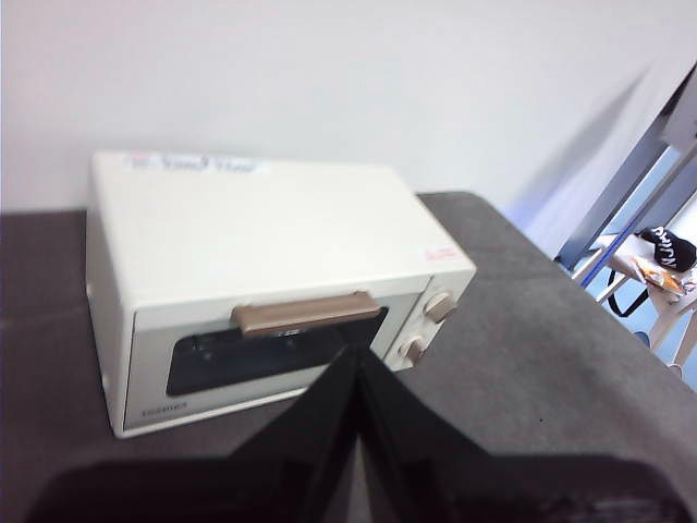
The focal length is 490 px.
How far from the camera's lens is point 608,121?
4.036 ft

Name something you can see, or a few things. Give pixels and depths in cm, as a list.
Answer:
- oven (273, 284): 41.8 cm

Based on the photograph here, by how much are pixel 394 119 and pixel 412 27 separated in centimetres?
15.8

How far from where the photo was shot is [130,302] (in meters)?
0.359

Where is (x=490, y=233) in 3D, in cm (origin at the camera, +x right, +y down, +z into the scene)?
(28.4, -6.0, 104.8)

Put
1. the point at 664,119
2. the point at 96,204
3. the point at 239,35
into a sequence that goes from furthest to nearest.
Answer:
the point at 664,119
the point at 239,35
the point at 96,204

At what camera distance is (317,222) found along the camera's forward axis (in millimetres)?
507

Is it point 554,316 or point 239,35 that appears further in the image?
point 554,316

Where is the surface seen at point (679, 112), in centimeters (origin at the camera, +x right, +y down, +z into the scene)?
(85.1, -39.5, 131.0)

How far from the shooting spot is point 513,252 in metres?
1.020

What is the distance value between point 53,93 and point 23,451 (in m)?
0.387

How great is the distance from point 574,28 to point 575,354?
1.973 feet

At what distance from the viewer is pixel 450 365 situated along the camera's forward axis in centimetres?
71.5

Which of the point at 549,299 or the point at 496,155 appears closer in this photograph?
the point at 549,299

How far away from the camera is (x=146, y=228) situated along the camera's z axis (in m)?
0.416

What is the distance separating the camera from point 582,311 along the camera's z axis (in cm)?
94.2

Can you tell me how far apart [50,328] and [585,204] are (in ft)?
4.658

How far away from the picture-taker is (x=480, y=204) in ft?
3.723
